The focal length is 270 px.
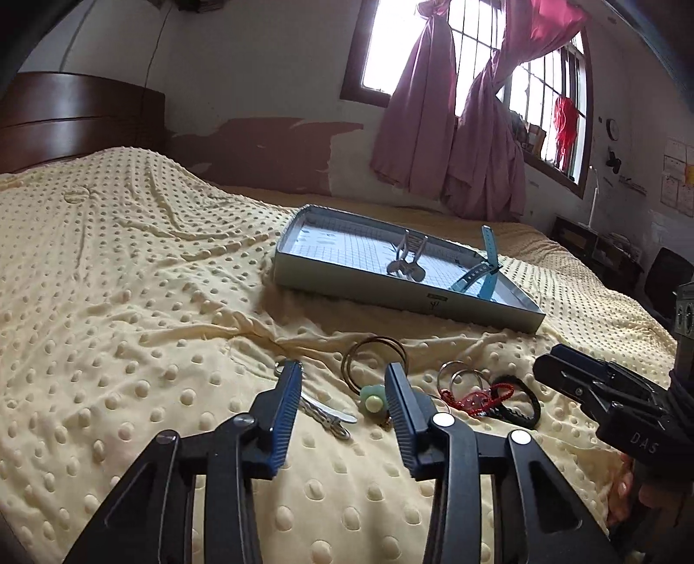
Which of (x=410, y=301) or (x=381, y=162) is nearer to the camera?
(x=410, y=301)

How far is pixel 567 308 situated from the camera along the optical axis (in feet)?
1.27

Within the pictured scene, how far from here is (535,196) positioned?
121.2 cm

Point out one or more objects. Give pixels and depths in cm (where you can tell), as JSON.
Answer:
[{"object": "green bead charm", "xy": [373, 397], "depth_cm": 16.6}, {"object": "bedspread", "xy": [130, 282], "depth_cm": 20.5}, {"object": "grey tray", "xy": [391, 295], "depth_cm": 25.6}, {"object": "silver clip", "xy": [325, 410], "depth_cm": 15.1}, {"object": "black bracelet", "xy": [521, 406]}, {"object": "red bracelet", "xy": [473, 397]}]

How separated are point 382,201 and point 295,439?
1223mm

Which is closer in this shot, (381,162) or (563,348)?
(563,348)

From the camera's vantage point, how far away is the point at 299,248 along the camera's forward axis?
0.34m

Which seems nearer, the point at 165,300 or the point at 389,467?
the point at 389,467

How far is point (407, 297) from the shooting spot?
0.844 feet

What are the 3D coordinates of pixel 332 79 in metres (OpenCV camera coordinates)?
(-0.049, -1.008, 0.893)

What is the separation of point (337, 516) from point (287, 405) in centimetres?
5.5

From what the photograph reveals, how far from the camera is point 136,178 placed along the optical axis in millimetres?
341

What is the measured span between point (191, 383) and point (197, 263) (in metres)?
0.18

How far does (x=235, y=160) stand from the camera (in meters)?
1.04

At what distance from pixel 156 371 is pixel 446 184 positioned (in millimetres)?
1352

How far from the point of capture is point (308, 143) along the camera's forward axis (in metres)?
1.04

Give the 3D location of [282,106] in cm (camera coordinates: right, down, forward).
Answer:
(-27.2, -87.9, 94.0)

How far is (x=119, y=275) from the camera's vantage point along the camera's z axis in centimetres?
20.6
